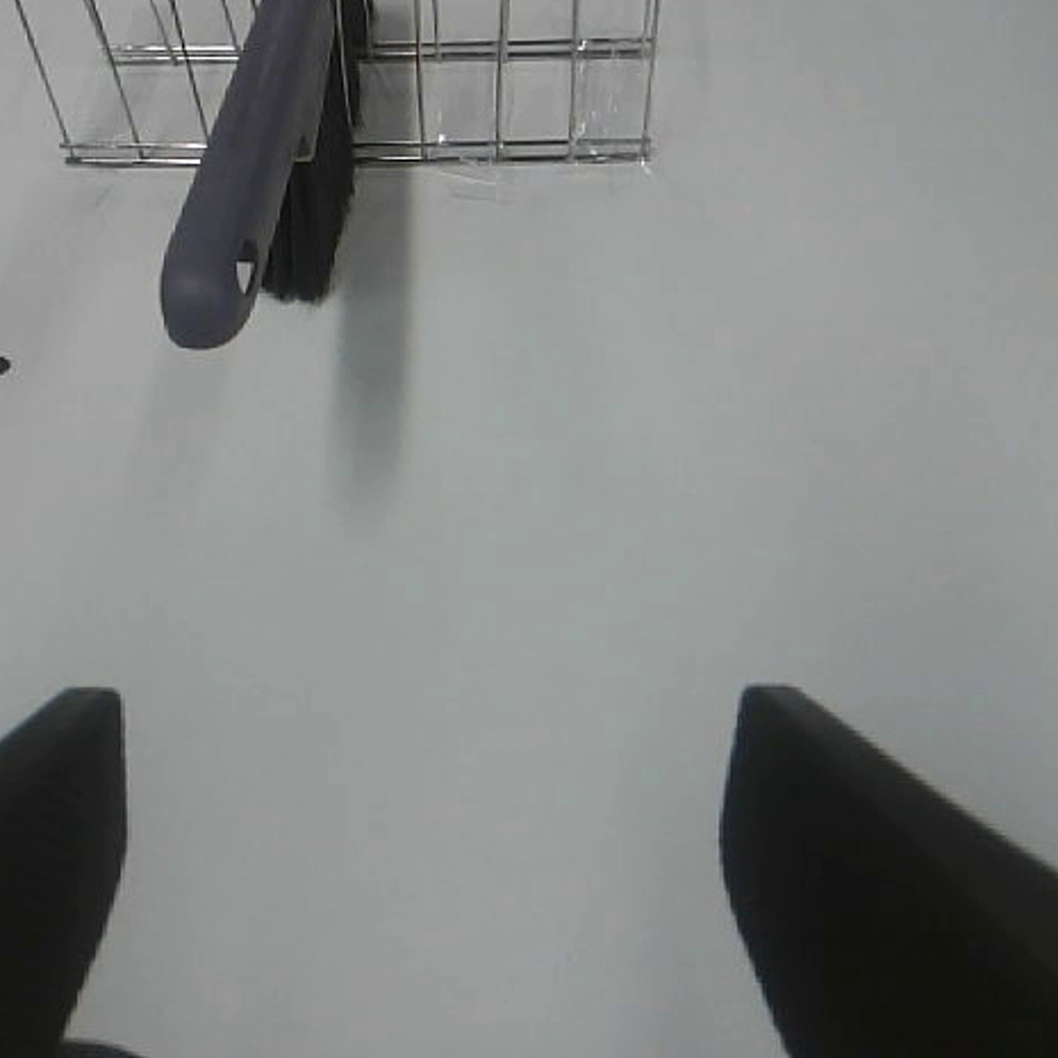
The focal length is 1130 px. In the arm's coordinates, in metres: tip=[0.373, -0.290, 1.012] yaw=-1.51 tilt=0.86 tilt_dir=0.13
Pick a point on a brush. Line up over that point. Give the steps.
Brush: at (253, 174)
Where the gripper would land: (472, 986)
Gap right in the picture ~ -0.065 m
Gap up in the picture ~ 0.239 m
Picture right, in the arm's axes = (cos(yaw), sin(yaw)) = (cos(-1.51), sin(-1.51)) = (0.061, -0.998)
Picture up, in the arm's axes = (-sin(yaw), cos(yaw)) = (0.998, 0.061)
Move = gap right * picture right + gap up * picture up = -0.065 * (0.061, -0.998) + 0.239 * (0.998, 0.061) = (0.235, 0.079) m
Goal = tip + move = (0.373, -0.290) + (0.235, 0.079) = (0.608, -0.211) m
Length of the move = sqrt(0.235**2 + 0.079**2) = 0.248 m
Lined up before the move (within 0.02 m)? 0.248 >= 0.02, so no
